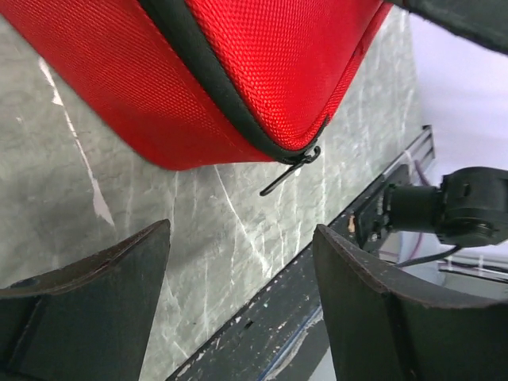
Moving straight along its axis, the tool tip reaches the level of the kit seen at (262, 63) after 1.9 centimeters.
